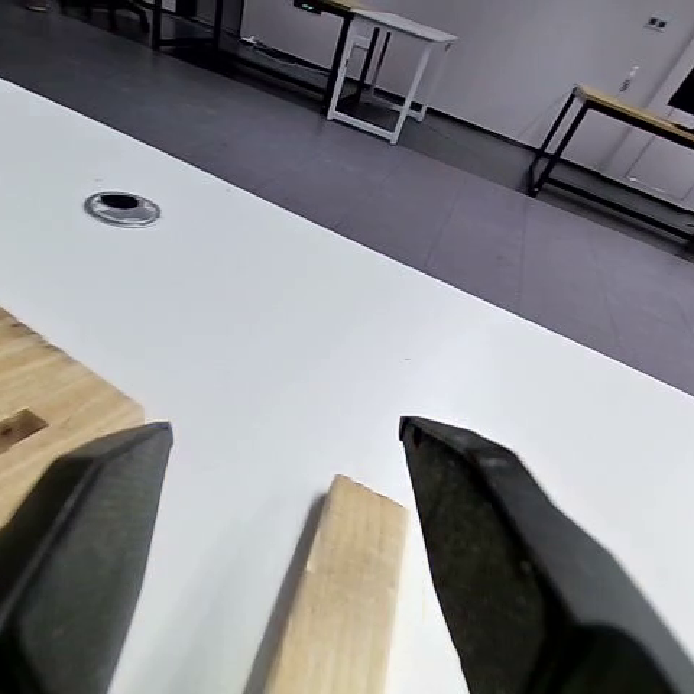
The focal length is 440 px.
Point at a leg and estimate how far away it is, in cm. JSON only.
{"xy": [344, 580], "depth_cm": 15.4}
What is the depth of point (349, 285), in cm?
34.6
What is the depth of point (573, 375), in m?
0.330
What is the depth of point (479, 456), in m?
0.071
